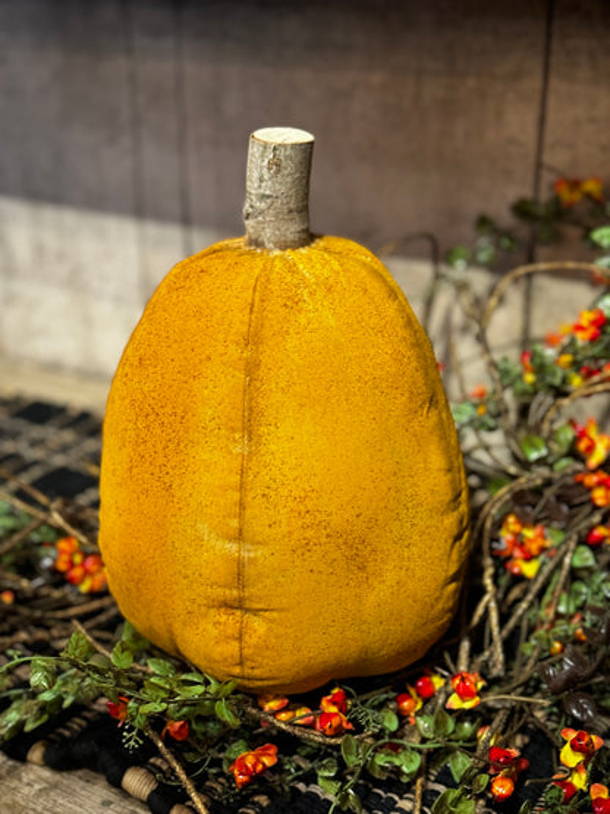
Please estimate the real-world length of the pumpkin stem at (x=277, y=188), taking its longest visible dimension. End to end, the pumpkin stem at (x=277, y=188) spans about 59 mm.
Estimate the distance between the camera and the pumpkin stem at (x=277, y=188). The range from the camera to the pumpkin stem at (x=277, y=188) is 688 mm.
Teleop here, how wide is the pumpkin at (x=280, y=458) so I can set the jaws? The width across the pumpkin at (x=280, y=458) works out to 172 mm.
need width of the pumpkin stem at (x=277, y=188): A grasp on the pumpkin stem at (x=277, y=188) requires a jaw opening of about 30 mm.
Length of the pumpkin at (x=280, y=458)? A ruler laid along the pumpkin at (x=280, y=458) would read about 273 mm.
